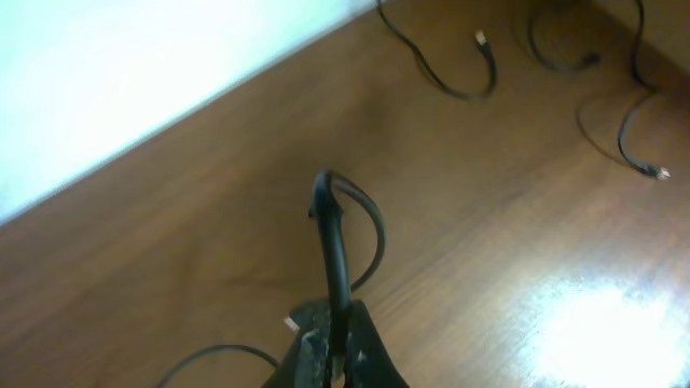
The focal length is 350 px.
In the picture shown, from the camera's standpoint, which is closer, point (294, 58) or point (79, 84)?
point (79, 84)

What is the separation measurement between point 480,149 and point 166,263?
488mm

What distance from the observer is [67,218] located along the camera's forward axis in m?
0.478

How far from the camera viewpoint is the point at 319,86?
1.881 feet

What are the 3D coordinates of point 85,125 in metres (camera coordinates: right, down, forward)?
(-0.330, -0.088, 0.439)

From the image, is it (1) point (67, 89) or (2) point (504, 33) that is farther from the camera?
(2) point (504, 33)

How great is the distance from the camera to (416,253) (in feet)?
1.604

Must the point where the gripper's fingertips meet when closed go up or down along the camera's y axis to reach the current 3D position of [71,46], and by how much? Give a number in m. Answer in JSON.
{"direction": "up", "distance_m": 0.186}

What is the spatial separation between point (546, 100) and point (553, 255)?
0.879 ft

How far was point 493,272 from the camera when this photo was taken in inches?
19.14

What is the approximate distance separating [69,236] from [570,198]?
2.373 ft

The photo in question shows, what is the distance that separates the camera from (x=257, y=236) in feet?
1.590

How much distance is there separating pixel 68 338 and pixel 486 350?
52.7cm

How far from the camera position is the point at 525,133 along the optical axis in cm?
56.6

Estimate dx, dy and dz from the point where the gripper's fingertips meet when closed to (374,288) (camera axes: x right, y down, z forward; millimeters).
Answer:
(39, 91, 374)

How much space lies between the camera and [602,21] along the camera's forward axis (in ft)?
2.176

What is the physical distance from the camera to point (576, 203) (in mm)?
529

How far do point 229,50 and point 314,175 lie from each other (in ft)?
0.711

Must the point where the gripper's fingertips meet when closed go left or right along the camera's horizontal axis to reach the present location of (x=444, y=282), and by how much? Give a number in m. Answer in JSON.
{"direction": "right", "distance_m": 0.135}

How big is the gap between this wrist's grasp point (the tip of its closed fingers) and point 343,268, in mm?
17

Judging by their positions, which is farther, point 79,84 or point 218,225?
point 218,225

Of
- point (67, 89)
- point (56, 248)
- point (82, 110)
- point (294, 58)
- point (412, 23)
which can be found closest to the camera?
point (67, 89)

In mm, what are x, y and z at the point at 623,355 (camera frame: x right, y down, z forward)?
(368, 212, 459)

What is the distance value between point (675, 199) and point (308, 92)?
1.975 ft

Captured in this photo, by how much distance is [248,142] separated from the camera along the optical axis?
0.532 metres

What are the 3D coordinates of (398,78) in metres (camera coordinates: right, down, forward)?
(0.088, -0.197, 0.588)

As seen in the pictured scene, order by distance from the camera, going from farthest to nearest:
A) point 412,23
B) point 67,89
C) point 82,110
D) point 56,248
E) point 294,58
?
point 412,23 > point 294,58 > point 56,248 > point 82,110 > point 67,89
